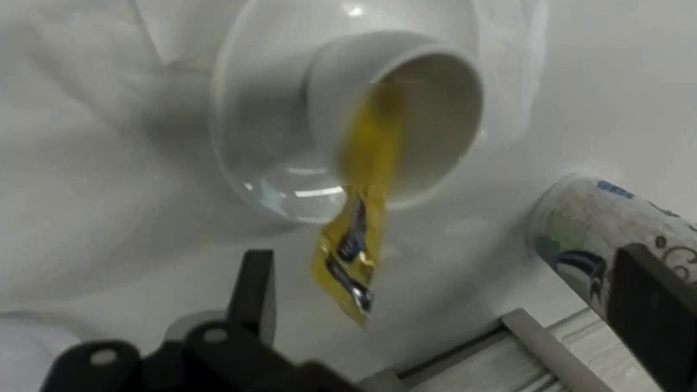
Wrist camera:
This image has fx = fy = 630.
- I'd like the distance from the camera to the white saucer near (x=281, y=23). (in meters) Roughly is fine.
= 0.22
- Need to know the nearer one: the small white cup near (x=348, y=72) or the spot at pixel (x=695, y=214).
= small white cup near (x=348, y=72)
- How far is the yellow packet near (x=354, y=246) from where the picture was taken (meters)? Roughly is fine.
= 0.19
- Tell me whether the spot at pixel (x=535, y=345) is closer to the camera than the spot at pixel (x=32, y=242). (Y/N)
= N
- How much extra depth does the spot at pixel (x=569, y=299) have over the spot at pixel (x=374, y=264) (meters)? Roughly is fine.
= 0.29
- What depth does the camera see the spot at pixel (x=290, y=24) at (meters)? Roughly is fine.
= 0.22
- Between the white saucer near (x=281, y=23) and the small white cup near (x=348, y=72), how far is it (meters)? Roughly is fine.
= 0.03
